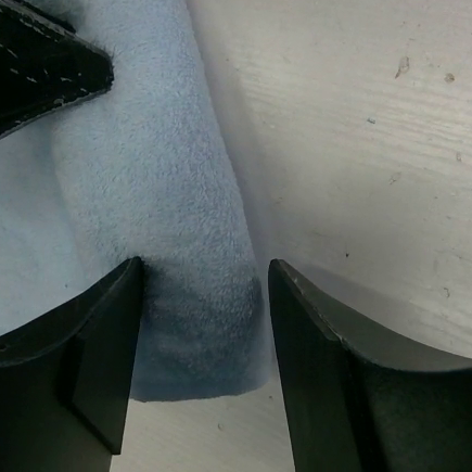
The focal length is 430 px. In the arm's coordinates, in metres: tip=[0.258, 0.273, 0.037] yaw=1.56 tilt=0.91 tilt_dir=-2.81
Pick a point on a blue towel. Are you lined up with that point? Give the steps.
Blue towel: at (119, 176)
Going straight down, the gripper lands at: (205, 269)
Error right in the image ≈ -0.025 m
Error up in the image ≈ 0.033 m
Image right, in the arm's axes = (cos(yaw), sin(yaw)) = (cos(1.56), sin(1.56)) = (0.011, 1.000)
Image up, in the arm's axes = (-sin(yaw), cos(yaw)) = (-1.000, 0.011)
Move = error right * image right + error up * image up = -0.025 * (0.011, 1.000) + 0.033 * (-1.000, 0.011) = (-0.033, -0.025) m
Target = tip + move = (0.258, 0.273) + (-0.033, -0.025) = (0.225, 0.248) m
Length of the move = sqrt((-0.033)^2 + (-0.025)^2) = 0.041 m
Lined up (within 0.02 m)? 0.041 >= 0.02, so no
